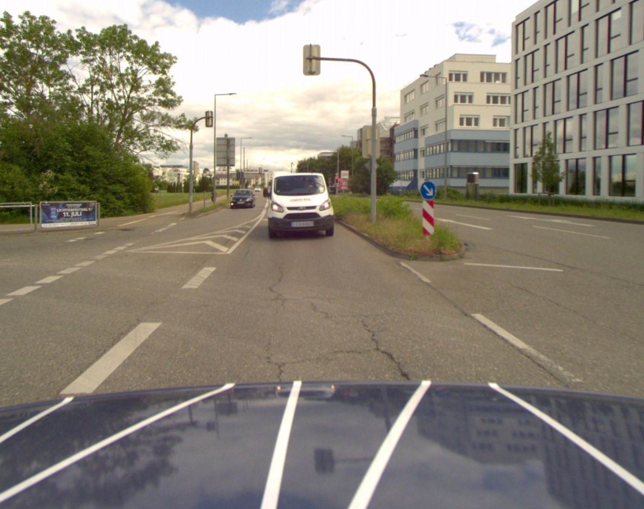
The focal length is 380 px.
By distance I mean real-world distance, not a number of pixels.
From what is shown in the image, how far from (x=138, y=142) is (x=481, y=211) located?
90.9 feet

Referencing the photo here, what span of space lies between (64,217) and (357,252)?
10.8 meters

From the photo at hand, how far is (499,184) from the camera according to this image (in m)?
55.0

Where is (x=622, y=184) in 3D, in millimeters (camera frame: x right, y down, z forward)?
(21999, -5321, 29160)

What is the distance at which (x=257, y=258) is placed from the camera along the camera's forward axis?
29.5 feet

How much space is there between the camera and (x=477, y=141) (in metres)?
53.3

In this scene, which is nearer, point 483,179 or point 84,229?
point 84,229

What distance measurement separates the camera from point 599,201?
28815 mm

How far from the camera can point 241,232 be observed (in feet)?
45.5

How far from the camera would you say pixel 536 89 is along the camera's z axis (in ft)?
115

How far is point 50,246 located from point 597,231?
16765 millimetres

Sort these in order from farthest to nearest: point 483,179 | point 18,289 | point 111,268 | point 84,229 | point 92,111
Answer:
point 483,179
point 92,111
point 84,229
point 111,268
point 18,289

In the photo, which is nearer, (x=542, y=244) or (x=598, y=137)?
(x=542, y=244)

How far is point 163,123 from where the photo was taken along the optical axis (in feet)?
88.8

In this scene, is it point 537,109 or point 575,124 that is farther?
point 537,109

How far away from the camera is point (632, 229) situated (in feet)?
43.2

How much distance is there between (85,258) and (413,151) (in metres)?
64.8

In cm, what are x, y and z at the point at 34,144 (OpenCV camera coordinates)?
(-1578, -593, 1908)

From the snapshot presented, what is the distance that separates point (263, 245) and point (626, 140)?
2923 cm

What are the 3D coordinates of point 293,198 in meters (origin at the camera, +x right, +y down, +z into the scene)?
(-0.94, -1.77, 11.74)

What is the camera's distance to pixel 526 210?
1996cm

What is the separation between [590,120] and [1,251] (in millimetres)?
37024

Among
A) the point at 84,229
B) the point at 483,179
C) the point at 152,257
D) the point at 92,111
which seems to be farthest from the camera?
the point at 483,179
